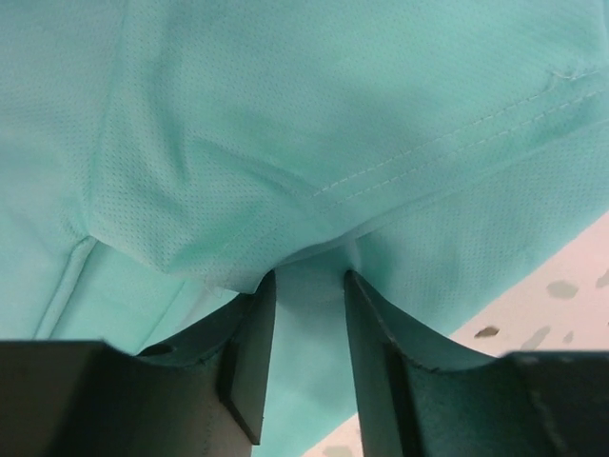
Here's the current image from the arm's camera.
At what distance from the camera does the spot at <218, 354> appear (centimetres)? No need to be exact.

About 7 cm

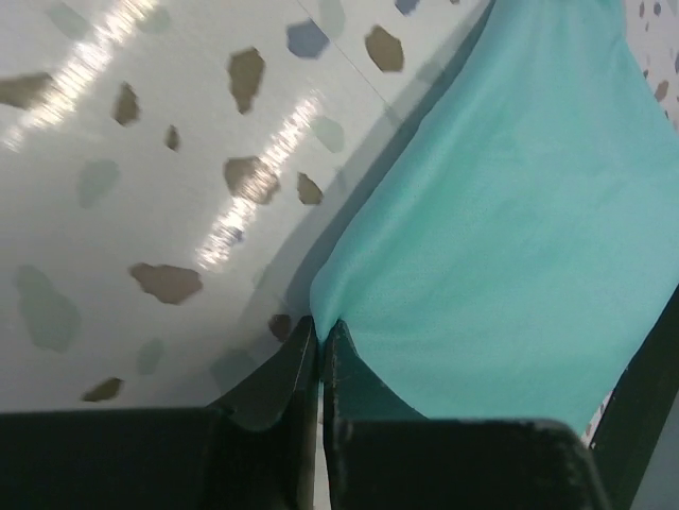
At what distance from the camera does the spot at <378, 109> appear (centimetres)? No need to be exact.

About 15 cm

